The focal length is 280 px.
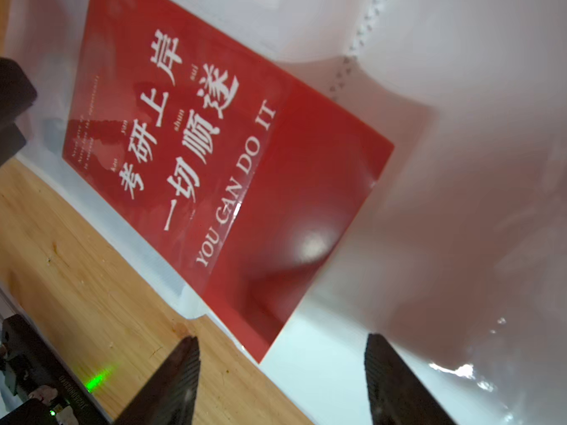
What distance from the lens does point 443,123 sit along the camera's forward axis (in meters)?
0.084

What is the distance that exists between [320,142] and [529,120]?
5.8 cm

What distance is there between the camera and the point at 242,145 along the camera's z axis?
0.106 m

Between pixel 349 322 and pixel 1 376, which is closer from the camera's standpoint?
pixel 349 322

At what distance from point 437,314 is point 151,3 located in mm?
159

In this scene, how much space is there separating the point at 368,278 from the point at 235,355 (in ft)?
0.288

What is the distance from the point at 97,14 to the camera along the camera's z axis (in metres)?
0.126

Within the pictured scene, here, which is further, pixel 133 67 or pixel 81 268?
pixel 81 268

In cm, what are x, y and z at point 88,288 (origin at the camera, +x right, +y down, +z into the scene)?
(-14.4, 5.2, 21.3)

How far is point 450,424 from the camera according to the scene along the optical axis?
6.4cm

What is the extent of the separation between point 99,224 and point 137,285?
0.156 feet

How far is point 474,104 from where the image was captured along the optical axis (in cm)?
7.9

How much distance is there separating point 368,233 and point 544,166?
0.177 feet

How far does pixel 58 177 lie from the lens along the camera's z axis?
0.169 m

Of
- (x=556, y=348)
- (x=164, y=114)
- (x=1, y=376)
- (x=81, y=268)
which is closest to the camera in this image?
(x=556, y=348)

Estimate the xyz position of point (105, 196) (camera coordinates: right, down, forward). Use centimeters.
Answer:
(-9.2, -0.8, 14.6)

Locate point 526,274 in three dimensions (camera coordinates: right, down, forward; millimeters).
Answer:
(75, 17, 88)

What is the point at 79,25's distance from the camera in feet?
0.439

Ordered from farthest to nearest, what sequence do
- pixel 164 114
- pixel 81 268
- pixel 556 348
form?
pixel 81 268 → pixel 164 114 → pixel 556 348

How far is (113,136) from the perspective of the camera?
135 millimetres

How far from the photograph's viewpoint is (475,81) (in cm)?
7.8

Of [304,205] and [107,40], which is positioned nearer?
[304,205]

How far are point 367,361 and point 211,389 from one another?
0.114 m
